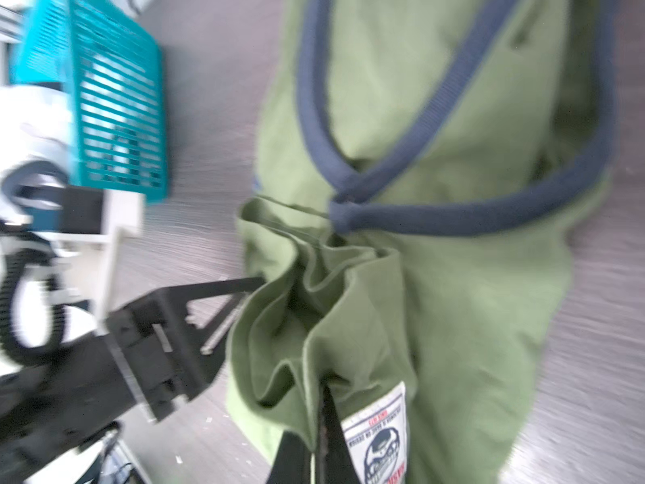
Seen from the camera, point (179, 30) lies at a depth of 328 millimetres.
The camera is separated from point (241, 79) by 263 millimetres.
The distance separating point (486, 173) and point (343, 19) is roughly 128 millimetres.
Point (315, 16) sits 182 millimetres from the camera.
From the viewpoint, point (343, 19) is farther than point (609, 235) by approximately 52 millimetres.
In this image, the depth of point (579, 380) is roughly 130 millimetres.
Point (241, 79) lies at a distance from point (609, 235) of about 288 millimetres.
